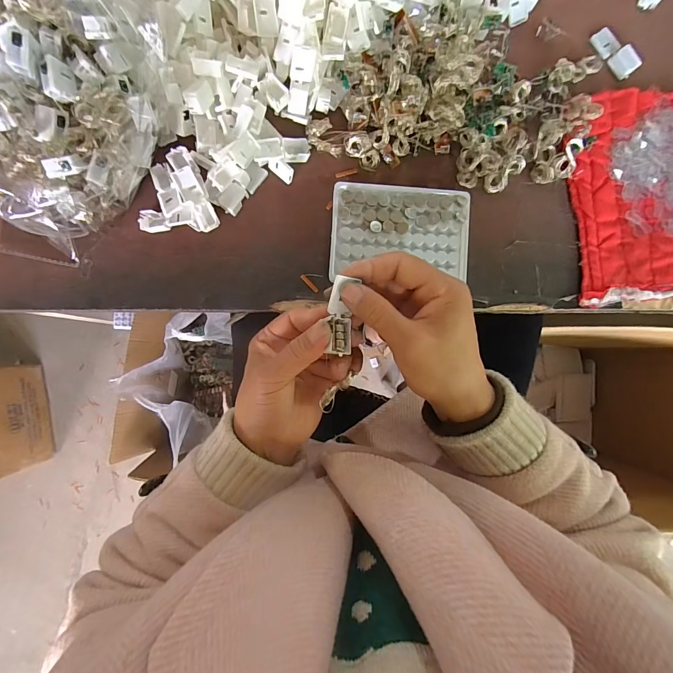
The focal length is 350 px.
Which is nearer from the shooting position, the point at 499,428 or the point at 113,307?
the point at 499,428

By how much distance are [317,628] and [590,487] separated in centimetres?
23.4

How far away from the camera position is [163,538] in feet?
0.901

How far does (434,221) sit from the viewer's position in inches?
13.18

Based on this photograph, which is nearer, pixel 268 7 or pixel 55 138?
pixel 55 138

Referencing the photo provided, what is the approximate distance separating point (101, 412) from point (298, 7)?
1.092 meters

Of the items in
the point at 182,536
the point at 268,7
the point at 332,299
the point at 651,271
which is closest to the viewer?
the point at 332,299

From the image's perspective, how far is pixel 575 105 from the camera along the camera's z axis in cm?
34.9

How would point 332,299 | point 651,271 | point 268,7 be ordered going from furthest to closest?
point 651,271 > point 268,7 > point 332,299

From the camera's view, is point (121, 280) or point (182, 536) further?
point (121, 280)

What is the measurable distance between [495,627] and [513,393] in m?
0.143

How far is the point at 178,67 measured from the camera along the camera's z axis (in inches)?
11.99

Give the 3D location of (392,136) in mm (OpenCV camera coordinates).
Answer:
(53, -190, 334)

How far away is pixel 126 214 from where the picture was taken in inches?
13.13

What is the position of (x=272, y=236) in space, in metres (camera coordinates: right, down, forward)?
(-0.061, -0.096, 0.336)

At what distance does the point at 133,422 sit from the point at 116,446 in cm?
5.5

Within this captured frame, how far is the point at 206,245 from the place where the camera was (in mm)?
340

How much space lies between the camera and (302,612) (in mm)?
181

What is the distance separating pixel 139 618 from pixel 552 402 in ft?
3.446

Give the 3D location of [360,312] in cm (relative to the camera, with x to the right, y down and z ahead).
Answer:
(1.6, -1.6, 23.5)

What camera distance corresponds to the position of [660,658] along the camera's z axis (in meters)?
0.148

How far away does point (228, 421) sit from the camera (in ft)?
0.900

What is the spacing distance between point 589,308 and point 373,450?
10.47 inches
